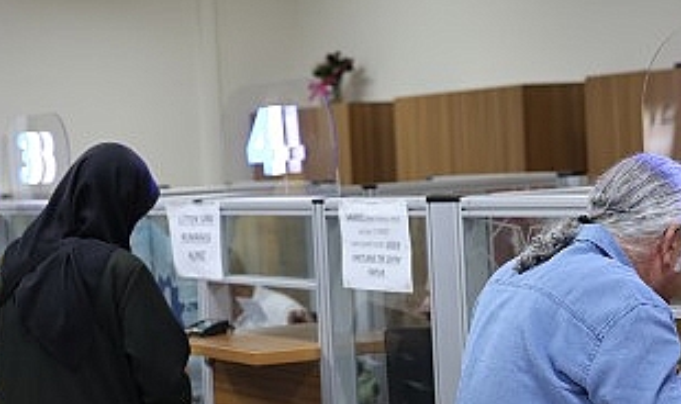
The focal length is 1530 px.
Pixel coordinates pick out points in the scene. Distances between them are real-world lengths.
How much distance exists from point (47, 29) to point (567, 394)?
7.69 meters

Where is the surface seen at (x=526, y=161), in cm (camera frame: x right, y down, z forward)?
(85, -19, 701)

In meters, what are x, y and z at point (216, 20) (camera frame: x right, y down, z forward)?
(-0.79, -1.15, 9.82)

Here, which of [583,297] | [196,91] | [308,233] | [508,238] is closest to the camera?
[583,297]

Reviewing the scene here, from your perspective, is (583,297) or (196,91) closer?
(583,297)

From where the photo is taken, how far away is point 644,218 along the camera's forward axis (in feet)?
6.93

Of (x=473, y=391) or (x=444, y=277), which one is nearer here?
(x=473, y=391)

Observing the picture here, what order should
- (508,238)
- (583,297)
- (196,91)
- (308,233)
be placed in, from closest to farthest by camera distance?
(583,297) < (508,238) < (308,233) < (196,91)

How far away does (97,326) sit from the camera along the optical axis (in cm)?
305

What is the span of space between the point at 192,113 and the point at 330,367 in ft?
21.3

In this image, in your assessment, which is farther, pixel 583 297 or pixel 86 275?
pixel 86 275

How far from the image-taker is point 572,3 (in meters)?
7.75

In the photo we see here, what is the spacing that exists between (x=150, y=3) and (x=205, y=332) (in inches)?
243

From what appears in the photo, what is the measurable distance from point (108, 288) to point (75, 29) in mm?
6565

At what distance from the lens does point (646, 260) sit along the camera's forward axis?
213 cm

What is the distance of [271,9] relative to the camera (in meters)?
10.0

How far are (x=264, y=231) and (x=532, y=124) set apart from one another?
10.2 feet

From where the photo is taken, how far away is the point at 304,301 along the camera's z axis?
4.22m

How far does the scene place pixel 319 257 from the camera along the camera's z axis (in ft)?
11.3

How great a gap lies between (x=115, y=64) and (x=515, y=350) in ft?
25.3

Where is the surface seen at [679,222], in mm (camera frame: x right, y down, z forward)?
(471, 29, 2119)

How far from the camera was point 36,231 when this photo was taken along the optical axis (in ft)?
10.4

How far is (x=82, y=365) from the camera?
3053mm
